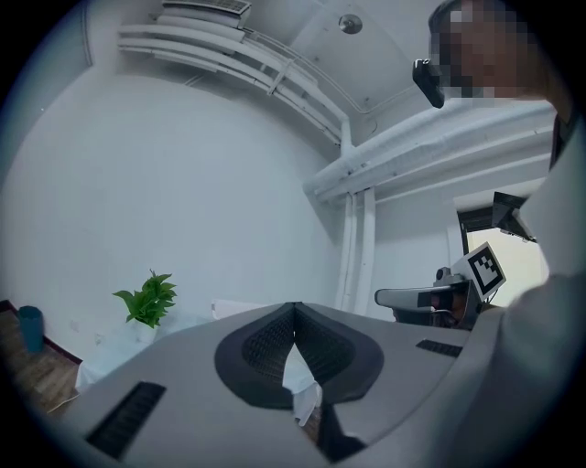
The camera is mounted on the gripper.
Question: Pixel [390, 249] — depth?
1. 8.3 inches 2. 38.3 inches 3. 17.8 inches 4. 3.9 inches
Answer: 2.

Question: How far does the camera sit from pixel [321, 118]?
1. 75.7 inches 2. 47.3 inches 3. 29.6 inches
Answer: 2.

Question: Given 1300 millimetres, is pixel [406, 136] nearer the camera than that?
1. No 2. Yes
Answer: 2.

